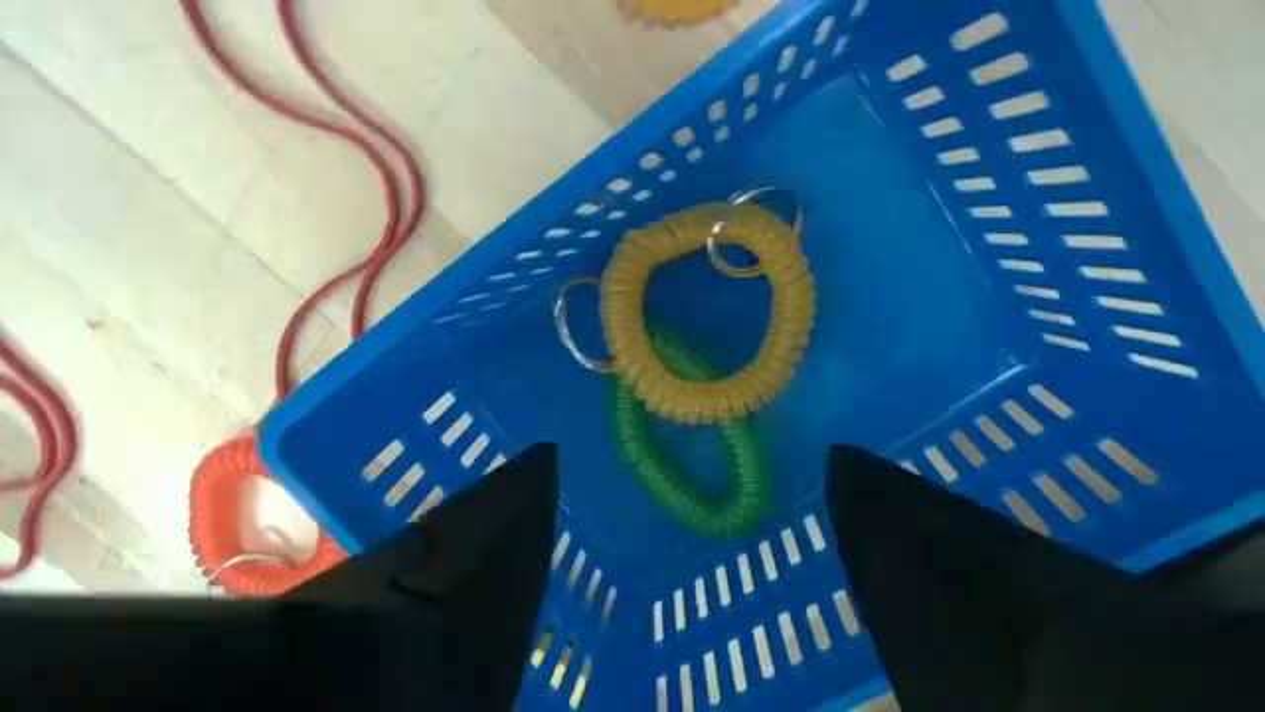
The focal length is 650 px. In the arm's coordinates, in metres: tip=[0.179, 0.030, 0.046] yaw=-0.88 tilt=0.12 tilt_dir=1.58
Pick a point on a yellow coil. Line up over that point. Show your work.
Yellow coil: pixel (686, 402)
Going straight down, the gripper lands at: (697, 386)
Error right in the image ≈ -0.003 m
Error up in the image ≈ -0.004 m
Image right, in the arm's axes = (cos(yaw), sin(yaw)) = (cos(-0.88), sin(-0.88)) = (0.637, -0.771)
Image up, in the arm's axes = (-sin(yaw), cos(yaw)) = (0.771, 0.637)
Move = error right × image right + error up × image up = -0.003 × (0.637, -0.771) + (-0.004) × (0.771, 0.637) = (-0.005, 0.000) m
Goal = tip + move = (0.179, 0.030) + (-0.005, 0.000) = (0.174, 0.030) m
Distance to move = √((-0.005)² + 0.000²) = 0.005 m
Lined up already (within 0.02 m)? 0.005 < 0.02, so yes
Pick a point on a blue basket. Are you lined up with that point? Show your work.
Blue basket: pixel (1034, 358)
Going straight down, the gripper lands at: (697, 386)
Error right in the image ≈ 0.081 m
Error up in the image ≈ 0.006 m
Image right, in the arm's axes = (cos(yaw), sin(yaw)) = (cos(-0.88), sin(-0.88)) = (0.637, -0.771)
Image up, in the arm's axes = (-sin(yaw), cos(yaw)) = (0.771, 0.637)
Move = error right × image right + error up × image up = 0.081 × (0.637, -0.771) + 0.006 × (0.771, 0.637) = (0.056, -0.059) m
Goal = tip + move = (0.179, 0.030) + (0.056, -0.059) = (0.235, -0.029) m
Distance to move = √(0.056² + (-0.059)²) = 0.081 m
Lined up (within 0.02 m)? 0.081 ≥ 0.02, so no
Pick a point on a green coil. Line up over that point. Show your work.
Green coil: pixel (722, 515)
Going straight down, the gripper lands at: (697, 386)
Error right in the image ≈ 0.008 m
Error up in the image ≈ -0.040 m
Image right, in the arm's axes = (cos(yaw), sin(yaw)) = (cos(-0.88), sin(-0.88)) = (0.637, -0.771)
Image up, in the arm's axes = (-sin(yaw), cos(yaw)) = (0.771, 0.637)
Move = error right × image right + error up × image up = 0.008 × (0.637, -0.771) + (-0.040) × (0.771, 0.637) = (-0.026, -0.032) m
Goal = tip + move = (0.179, 0.030) + (-0.026, -0.032) = (0.153, -0.002) m
Distance to move = √((-0.026)² + (-0.032)²) = 0.041 m
Lined up already (within 0.02 m)? 0.041 ≥ 0.02, so no
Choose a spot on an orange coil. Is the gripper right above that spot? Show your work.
Orange coil: pixel (230, 463)
Going straight down, the gripper lands at: (697, 386)
Error right in the image ≈ -0.135 m
Error up in the image ≈ -0.034 m
Image right, in the arm's axes = (cos(yaw), sin(yaw)) = (cos(-0.88), sin(-0.88)) = (0.637, -0.771)
Image up, in the arm's axes = (-sin(yaw), cos(yaw)) = (0.771, 0.637)
Move = error right × image right + error up × image up = -0.135 × (0.637, -0.771) + (-0.034) × (0.771, 0.637) = (-0.112, 0.082) m
Goal = tip + move = (0.179, 0.030) + (-0.112, 0.082) = (0.067, 0.112) m
Distance to move = √((-0.112)² + 0.082²) = 0.139 m
Lined up (within 0.02 m)? 0.139 ≥ 0.02, so no
